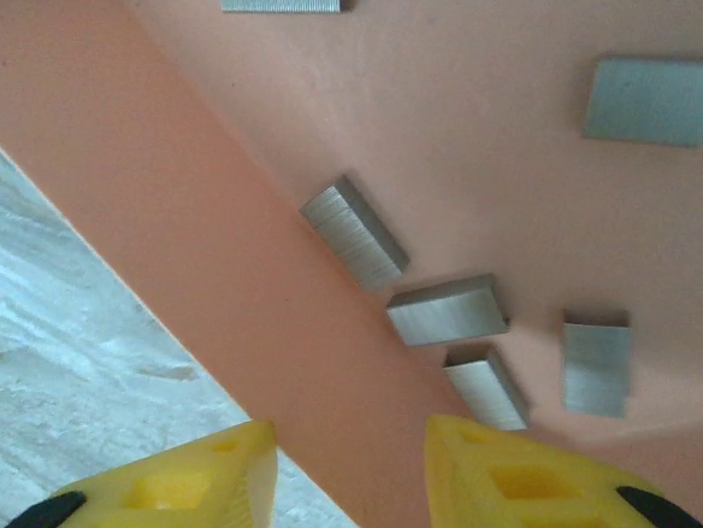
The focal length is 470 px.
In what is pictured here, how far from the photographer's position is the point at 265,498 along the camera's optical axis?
85 millimetres

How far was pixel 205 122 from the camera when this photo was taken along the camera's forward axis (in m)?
0.112

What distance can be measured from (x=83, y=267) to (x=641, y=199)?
0.499 ft

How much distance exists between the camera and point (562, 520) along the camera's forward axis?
2.31 inches

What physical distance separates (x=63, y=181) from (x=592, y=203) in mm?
107

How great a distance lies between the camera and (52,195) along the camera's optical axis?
0.086 metres

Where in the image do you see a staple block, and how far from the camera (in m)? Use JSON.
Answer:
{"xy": [488, 387], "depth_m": 0.121}

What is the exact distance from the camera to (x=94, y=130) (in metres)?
0.095

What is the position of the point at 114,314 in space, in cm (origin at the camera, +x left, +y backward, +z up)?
(7.7, -15.1, -1.6)

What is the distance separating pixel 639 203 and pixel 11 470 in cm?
27.0

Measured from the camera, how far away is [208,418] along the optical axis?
6.35 inches

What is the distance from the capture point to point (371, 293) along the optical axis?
125 millimetres

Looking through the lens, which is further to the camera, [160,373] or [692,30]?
[160,373]

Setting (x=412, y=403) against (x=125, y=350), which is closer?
(x=412, y=403)

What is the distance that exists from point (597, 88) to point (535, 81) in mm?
11

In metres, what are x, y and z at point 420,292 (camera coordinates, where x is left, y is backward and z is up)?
(-0.017, -0.118, -0.007)

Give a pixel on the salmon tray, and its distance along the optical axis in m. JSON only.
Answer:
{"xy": [199, 188], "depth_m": 0.106}

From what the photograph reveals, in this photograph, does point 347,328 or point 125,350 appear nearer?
point 347,328

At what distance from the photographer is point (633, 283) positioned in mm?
104
